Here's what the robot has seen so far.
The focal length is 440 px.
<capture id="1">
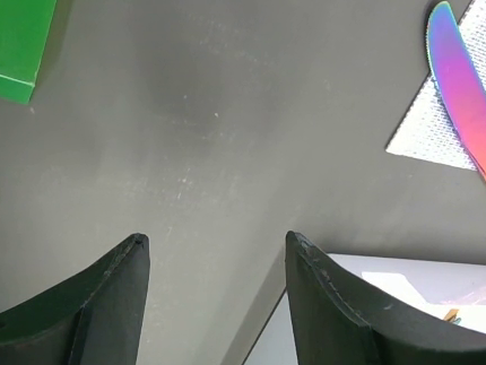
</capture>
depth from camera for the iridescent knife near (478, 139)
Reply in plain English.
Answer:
The distance between the lens and the iridescent knife near (478, 139) is 22.2 cm.
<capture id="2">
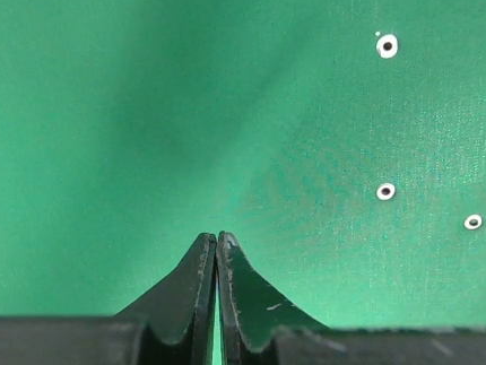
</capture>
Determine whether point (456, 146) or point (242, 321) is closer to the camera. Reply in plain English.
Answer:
Between point (456, 146) and point (242, 321), the lens is nearest to point (242, 321).
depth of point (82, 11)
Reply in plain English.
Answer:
Relative to the camera, point (82, 11) sits at a depth of 15.2 cm.
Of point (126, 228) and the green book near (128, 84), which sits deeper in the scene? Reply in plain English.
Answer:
From the camera's viewpoint, the farther of point (126, 228) and the green book near (128, 84) is point (126, 228).
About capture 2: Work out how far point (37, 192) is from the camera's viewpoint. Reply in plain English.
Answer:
Relative to the camera, point (37, 192) sits at a depth of 18.7 cm.
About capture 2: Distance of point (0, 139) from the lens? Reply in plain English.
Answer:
Point (0, 139) appears at a camera distance of 17.7 cm.
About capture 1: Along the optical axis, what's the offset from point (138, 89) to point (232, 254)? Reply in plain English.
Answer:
The difference in camera distance, point (232, 254) minus point (138, 89), is 6.1 cm.
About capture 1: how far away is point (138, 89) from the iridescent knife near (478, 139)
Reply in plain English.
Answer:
The real-world distance between the iridescent knife near (478, 139) and point (138, 89) is approximately 16.7 cm.
